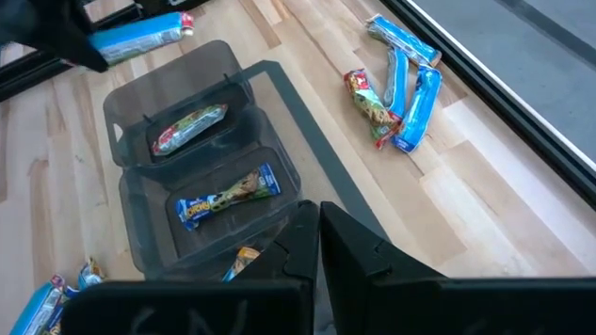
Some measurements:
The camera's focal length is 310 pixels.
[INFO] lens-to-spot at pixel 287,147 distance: 434 mm.
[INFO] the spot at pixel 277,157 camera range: 425 mm.
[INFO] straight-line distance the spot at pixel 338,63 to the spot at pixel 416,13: 146 mm.
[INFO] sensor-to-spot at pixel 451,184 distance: 372 mm.
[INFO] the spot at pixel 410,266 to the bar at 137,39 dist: 320 mm.
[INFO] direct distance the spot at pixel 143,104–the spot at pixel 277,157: 228 mm.
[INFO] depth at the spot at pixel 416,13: 481 mm.
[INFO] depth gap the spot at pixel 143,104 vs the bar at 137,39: 179 mm.
